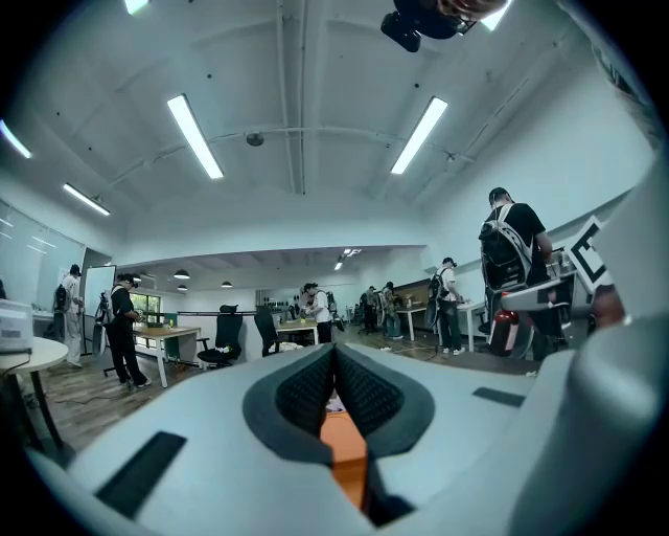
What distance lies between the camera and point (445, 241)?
287.5 centimetres

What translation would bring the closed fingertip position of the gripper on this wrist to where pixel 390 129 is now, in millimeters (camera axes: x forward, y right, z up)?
(1769, 867, 2157)

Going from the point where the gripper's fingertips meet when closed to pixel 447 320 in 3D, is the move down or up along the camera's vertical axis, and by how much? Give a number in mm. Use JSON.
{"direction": "down", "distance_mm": 865}

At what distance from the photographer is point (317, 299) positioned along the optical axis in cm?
298.2

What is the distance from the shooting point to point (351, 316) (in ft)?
17.057

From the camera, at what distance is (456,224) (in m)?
2.572

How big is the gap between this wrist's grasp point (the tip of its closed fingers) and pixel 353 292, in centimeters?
537.1

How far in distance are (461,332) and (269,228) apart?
14.645 ft

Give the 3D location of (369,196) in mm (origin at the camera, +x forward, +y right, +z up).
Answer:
(3341, 822, 1595)

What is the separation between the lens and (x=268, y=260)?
194.38 inches

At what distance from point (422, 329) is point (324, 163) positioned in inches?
185.38

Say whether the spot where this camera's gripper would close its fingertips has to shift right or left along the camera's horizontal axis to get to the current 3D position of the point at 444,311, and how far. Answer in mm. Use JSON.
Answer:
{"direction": "right", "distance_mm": 1887}

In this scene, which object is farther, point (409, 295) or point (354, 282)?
point (354, 282)

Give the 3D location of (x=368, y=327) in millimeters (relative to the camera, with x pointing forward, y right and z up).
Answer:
(5368, 1264, -2156)

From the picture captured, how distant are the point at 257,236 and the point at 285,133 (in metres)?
1.819

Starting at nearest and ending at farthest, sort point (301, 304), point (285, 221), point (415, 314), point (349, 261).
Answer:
point (285, 221)
point (415, 314)
point (301, 304)
point (349, 261)

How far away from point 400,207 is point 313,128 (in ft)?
8.730

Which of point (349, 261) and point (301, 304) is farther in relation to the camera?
point (349, 261)

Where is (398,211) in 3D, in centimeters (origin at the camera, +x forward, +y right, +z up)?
(335.0, 150.1, 125.7)

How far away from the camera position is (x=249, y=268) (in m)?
4.846

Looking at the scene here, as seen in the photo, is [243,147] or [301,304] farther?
[301,304]

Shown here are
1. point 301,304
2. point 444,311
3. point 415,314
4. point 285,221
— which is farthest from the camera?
point 301,304

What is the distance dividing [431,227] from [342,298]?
11.292 feet

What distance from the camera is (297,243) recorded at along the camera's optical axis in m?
2.869

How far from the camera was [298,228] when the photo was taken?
293.8 cm

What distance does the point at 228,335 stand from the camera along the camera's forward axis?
210.7 centimetres

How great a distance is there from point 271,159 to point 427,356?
4.378 m
